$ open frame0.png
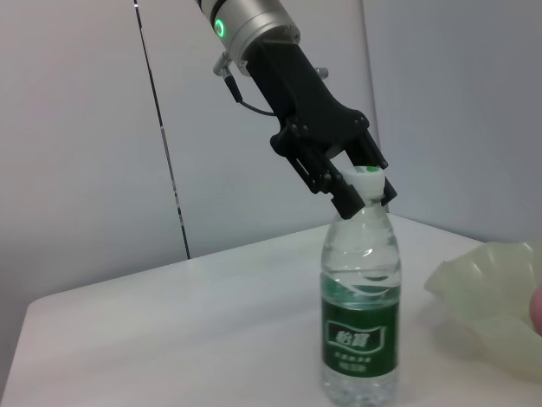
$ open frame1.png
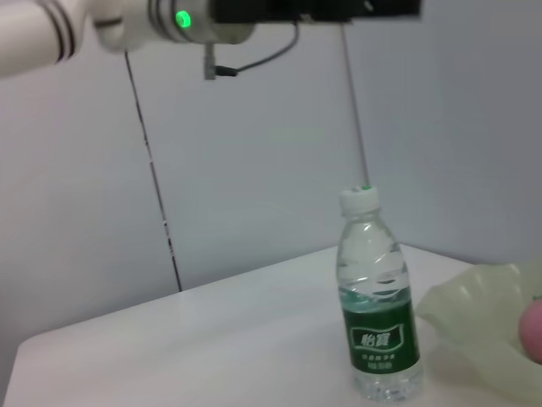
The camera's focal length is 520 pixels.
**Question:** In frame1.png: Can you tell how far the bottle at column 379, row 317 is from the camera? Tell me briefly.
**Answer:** It's about 42.6 cm away.

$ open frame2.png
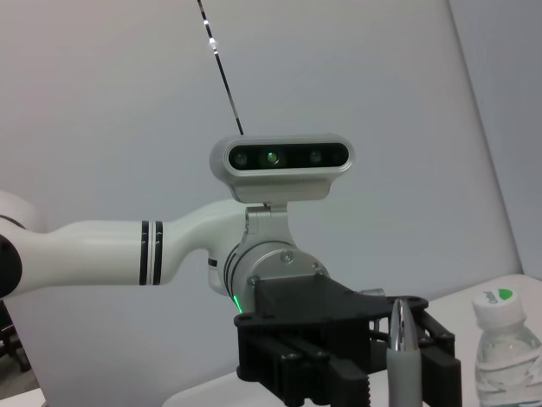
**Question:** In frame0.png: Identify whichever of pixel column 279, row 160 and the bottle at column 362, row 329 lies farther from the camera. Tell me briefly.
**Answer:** That's pixel column 279, row 160.

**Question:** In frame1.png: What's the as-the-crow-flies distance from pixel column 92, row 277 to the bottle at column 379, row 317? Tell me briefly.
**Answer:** ~53.3 cm

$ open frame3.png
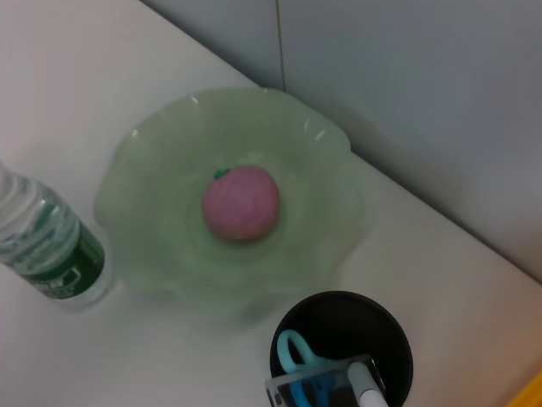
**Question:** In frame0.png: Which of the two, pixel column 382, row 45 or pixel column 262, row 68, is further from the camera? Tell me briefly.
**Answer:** Pixel column 382, row 45 is farther.

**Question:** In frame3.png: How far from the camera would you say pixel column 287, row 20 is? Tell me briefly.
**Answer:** That's 45.7 cm.

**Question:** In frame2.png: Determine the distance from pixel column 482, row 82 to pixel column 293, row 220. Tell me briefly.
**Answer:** approx 34.7 cm

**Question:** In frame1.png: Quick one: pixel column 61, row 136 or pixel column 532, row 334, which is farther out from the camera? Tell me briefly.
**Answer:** The more distant is pixel column 61, row 136.

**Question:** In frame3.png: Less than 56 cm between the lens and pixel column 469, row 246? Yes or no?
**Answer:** Yes

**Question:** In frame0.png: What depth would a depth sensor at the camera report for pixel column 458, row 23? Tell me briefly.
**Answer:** I'd estimate 67.0 cm.

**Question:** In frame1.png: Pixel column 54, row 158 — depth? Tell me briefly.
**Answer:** About 77.6 cm from the camera.

